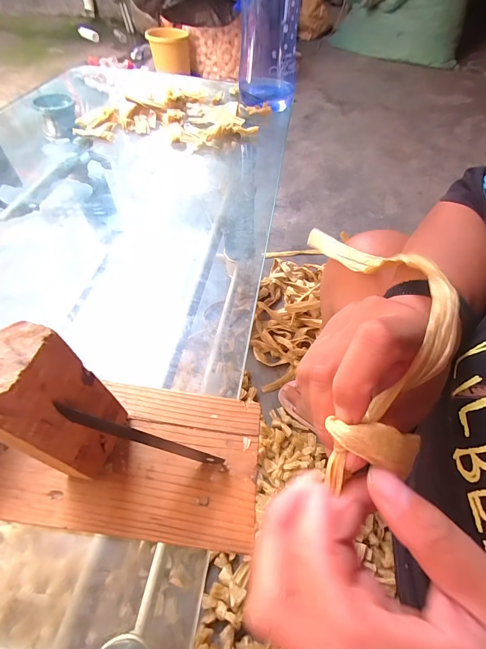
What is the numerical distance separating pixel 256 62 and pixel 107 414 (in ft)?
2.061

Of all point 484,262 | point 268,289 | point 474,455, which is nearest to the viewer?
point 474,455

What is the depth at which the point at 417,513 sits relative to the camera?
11.7 centimetres

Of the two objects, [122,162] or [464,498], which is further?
[122,162]

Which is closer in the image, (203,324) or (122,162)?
(203,324)

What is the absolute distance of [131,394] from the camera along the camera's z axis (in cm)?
22.9

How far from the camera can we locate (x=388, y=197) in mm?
1254

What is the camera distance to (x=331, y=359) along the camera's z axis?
152 millimetres

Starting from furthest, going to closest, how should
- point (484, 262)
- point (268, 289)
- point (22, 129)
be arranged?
point (268, 289), point (22, 129), point (484, 262)

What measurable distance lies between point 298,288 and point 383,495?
2.677 feet

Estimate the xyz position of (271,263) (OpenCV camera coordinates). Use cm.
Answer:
(9.7, -18.7, 98.4)

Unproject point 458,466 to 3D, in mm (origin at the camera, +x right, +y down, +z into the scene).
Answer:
(153, 100, 206)

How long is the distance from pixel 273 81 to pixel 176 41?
1.373 metres

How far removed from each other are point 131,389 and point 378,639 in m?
0.192

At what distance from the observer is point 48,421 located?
0.501 feet

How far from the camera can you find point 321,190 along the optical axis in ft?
4.192

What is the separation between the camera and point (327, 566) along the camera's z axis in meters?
0.094

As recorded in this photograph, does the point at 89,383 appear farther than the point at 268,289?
No

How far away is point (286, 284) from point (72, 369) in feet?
2.656

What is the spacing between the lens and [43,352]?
0.144m

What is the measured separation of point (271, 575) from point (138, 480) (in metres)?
0.114

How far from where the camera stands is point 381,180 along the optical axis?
133.6 cm

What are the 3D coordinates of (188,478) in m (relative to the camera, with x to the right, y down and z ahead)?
(-0.031, 0.093, 0.197)
